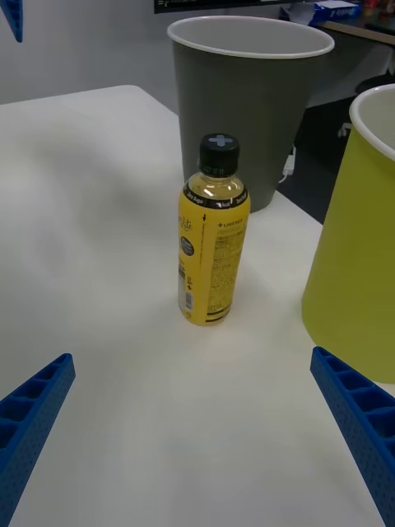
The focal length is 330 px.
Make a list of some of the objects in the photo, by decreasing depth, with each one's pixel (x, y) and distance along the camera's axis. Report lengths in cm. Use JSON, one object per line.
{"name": "black monitor", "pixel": [160, 6], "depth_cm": 130.4}
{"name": "dark gray bucket", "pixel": [249, 79], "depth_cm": 35.5}
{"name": "yellow-green bucket", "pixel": [348, 300], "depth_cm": 29.1}
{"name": "yellow bottle", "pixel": [214, 204], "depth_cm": 25.6}

